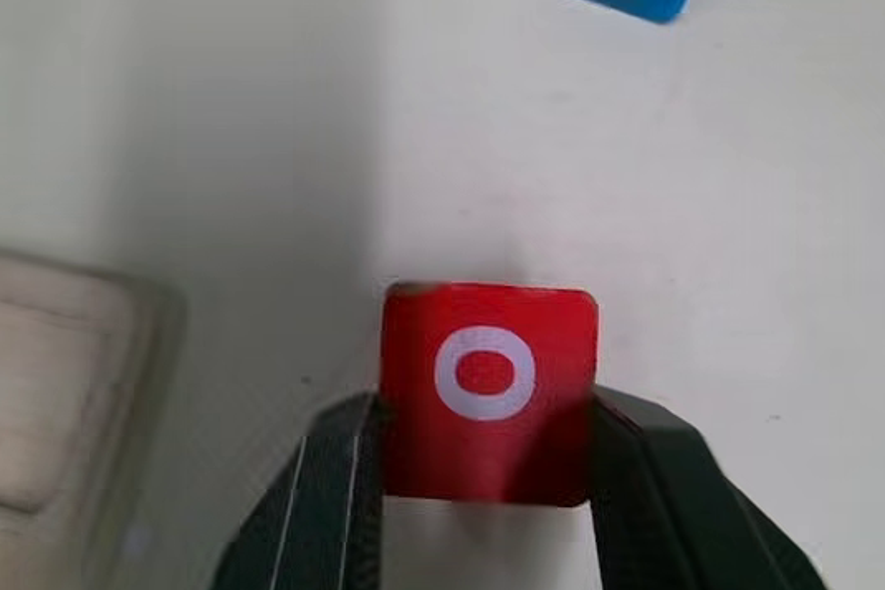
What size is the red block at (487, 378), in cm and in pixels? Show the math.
Actual span ≈ 3.1 cm
Opposite edges: (481, 499), (492, 285)
Apparent span = sqrt((492 - 481)^2 + (499 - 285)^2) = 214 px
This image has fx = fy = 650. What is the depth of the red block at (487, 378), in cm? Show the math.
Distance = focal length * actual span / apparent span = 650 * 3.1 / 214 = 9.4 cm
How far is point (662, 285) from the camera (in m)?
0.138
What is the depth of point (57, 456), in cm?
12.9
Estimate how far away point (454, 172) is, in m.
0.145
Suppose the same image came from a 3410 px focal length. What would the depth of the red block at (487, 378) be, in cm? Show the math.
Distance = focal length * actual span / apparent span = 3410 * 3.1 / 214 = 49.4 cm
